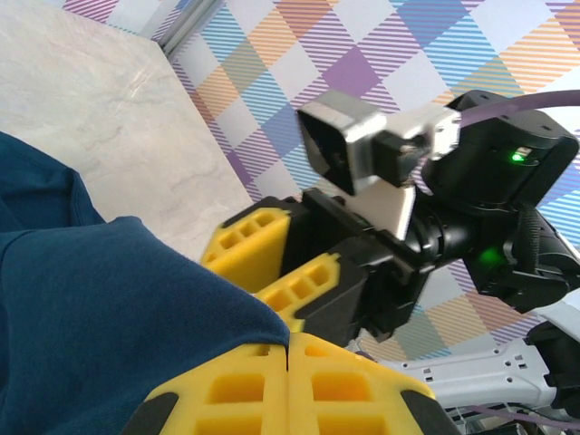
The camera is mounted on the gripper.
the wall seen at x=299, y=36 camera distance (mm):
733
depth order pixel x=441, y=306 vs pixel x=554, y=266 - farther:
pixel x=441, y=306
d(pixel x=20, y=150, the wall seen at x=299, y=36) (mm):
558
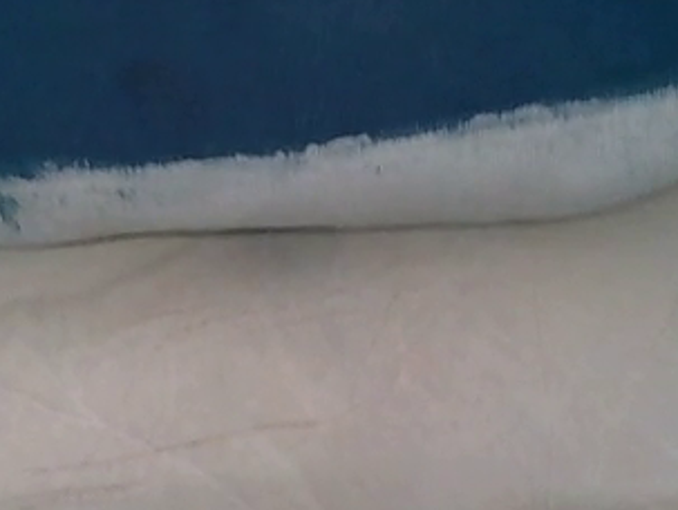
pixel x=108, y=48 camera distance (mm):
189
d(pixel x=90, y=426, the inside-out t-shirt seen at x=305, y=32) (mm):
94
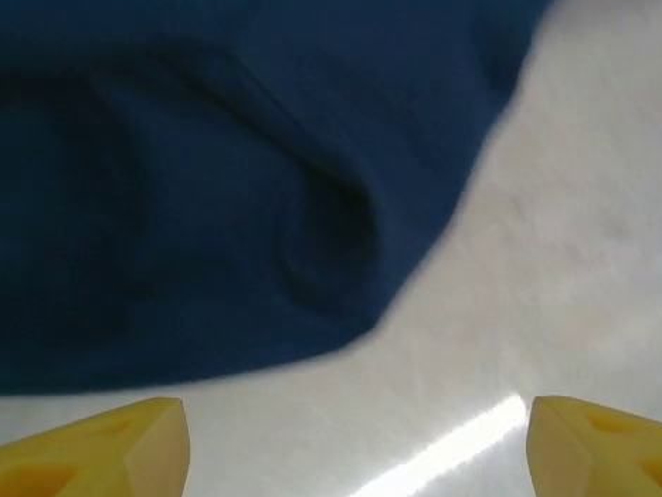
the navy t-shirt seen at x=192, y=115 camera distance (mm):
180
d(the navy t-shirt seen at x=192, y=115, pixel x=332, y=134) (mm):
47
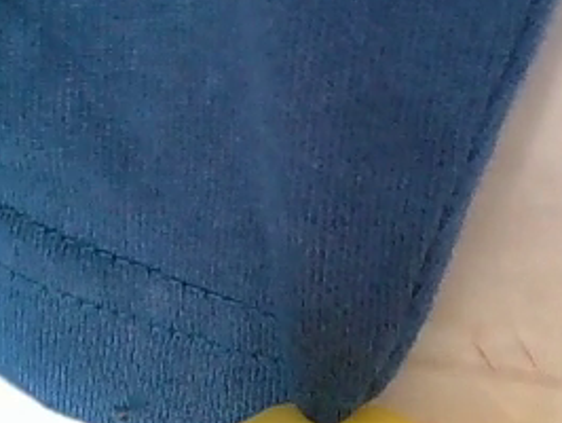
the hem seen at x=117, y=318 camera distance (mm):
97
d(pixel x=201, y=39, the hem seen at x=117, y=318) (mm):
35
